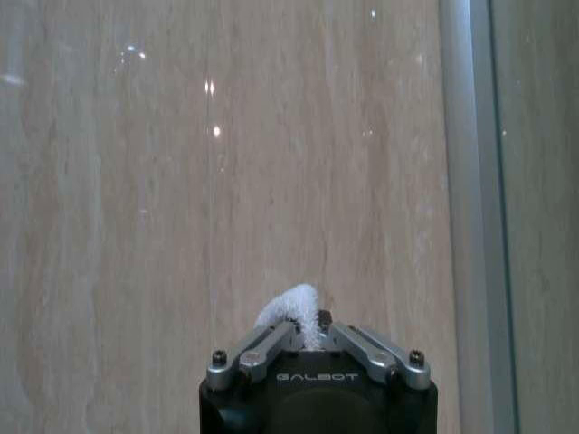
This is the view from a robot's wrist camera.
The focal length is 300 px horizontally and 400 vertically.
### How much distance separates the camera from the spot at (312,181)? (in millimetres) Spell it out.
Two hundred eighty-seven millimetres

### Guess how far the spot at (480,45) is from the lens. (in millimetres) Spell it out.
Two hundred sixty-four millimetres

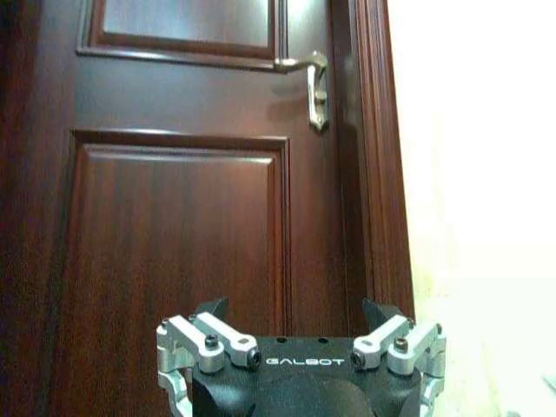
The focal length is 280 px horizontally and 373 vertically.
### How much distance separates the camera from the spot at (372,378)? (in millimetres) Spell it out.
One hundred sixteen millimetres

### Guess how far the spot at (461,364) is from the lens. (in millimetres) Spell it out.
Four hundred forty-three millimetres

